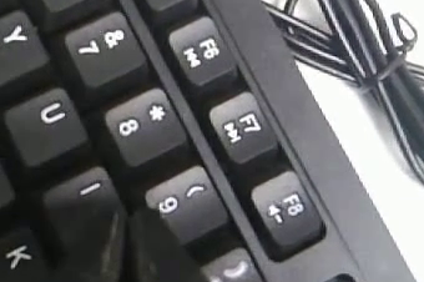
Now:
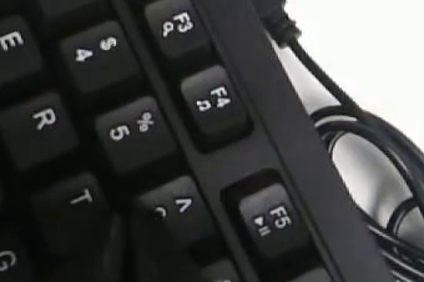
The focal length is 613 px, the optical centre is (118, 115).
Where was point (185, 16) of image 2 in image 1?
out of view
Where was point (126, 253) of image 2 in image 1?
on the gripper
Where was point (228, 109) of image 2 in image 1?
out of view
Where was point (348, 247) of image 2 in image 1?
[238, 5]
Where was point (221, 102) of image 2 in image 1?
out of view
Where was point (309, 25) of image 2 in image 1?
out of view
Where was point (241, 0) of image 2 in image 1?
out of view
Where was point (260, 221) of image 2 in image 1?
out of view
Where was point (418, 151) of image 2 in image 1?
out of view
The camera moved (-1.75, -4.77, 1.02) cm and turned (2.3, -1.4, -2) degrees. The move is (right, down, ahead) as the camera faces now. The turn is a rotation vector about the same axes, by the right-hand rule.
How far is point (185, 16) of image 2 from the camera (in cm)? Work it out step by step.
In image 1: out of view, so can't triangulate
Depth by eye ≈ 14.0 cm
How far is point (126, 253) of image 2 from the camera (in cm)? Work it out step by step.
In image 1: it moves with the camera, so can't triangulate
Depth by eye ≈ 9.9 cm
